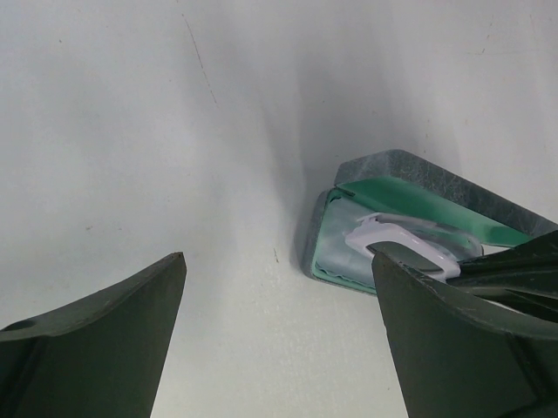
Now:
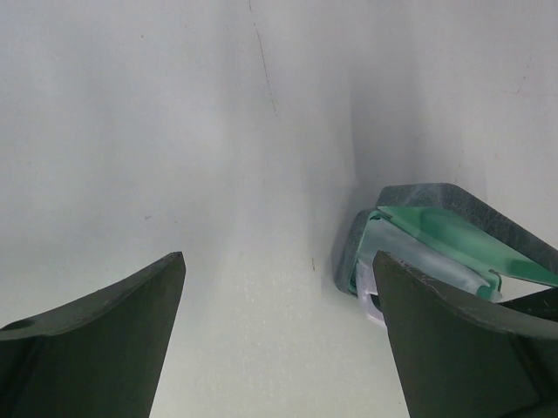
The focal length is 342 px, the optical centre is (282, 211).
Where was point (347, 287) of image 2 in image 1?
[313, 273]
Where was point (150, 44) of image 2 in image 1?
[69, 47]
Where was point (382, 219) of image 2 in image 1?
[343, 197]
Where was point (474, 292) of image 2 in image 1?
[457, 264]
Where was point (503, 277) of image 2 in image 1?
[484, 246]
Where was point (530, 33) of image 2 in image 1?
out of view
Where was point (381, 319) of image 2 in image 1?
[353, 303]
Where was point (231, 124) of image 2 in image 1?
[168, 120]
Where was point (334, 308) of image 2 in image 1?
[304, 298]
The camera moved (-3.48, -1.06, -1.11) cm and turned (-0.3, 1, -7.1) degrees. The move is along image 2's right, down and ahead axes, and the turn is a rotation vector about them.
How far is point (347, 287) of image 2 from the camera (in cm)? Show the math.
Match in image 1: (313, 273)
Lens distortion: small
With the camera's turn undone = (313, 273) rotated by (0.3, -1, 7.1) degrees = (299, 274)
Parallax in x = 299 - 347 = -48 px
Pixels from centre = 299 - 282 = 17 px
Depth = (focal length * move right - pixels from centre * move ahead) / parallax = (342 * (-3.48) - 17 * (-1.11)) / (-48) = (-1190.16 - (-18.87)) / (-48) = -1171.29 / (-48) = 24.4 cm
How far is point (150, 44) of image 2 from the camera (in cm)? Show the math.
Match in image 1: (69, 47)
Lens distortion: small
With the camera's turn undone = (69, 47) rotated by (0.3, -1, 7.1) degrees = (82, 17)
Parallax in x = 82 - 150 = -68 px
Pixels from centre = 82 - 282 = -200 px
Depth = (focal length * move right - pixels from centre * move ahead) / parallax = (342 * (-3.48) - (-200) * (-1.11)) / (-68) = (-1190.16 - 222) / (-68) = -1412.16 / (-68) = 20.8 cm
